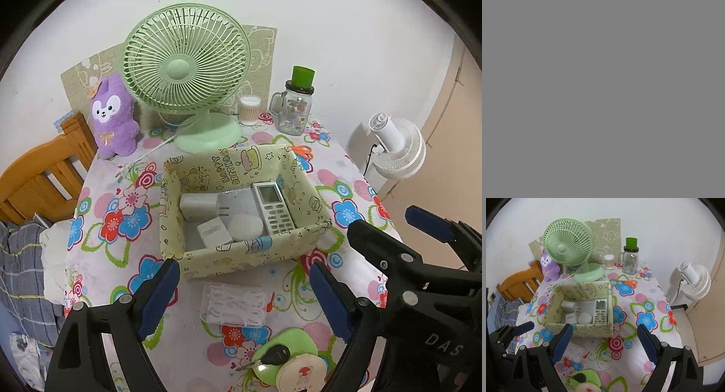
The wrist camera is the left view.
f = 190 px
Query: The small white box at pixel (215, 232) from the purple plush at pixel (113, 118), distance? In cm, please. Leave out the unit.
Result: 37.1
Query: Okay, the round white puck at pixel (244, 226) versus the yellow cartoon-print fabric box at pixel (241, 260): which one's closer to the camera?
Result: yellow cartoon-print fabric box
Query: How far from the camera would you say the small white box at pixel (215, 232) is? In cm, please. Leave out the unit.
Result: 26.1
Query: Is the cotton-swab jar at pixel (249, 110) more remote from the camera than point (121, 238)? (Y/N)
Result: Y.
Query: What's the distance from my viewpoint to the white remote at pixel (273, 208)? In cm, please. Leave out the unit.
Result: 29.4
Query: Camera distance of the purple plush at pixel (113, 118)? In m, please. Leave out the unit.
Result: 0.317
